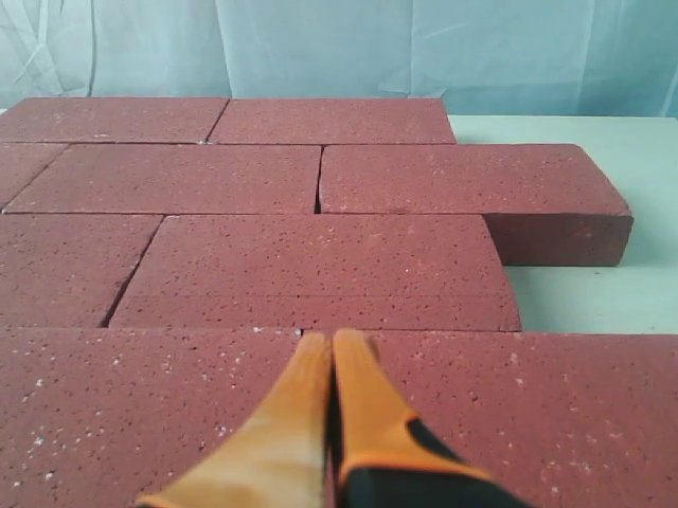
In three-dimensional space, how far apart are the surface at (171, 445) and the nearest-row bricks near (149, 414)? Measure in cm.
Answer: 2.1
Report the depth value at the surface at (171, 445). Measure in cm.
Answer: 23.7
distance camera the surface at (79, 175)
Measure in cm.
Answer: 44.7
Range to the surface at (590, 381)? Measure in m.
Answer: 0.264
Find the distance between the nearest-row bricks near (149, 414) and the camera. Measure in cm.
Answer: 25.0
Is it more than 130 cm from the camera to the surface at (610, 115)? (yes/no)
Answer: no
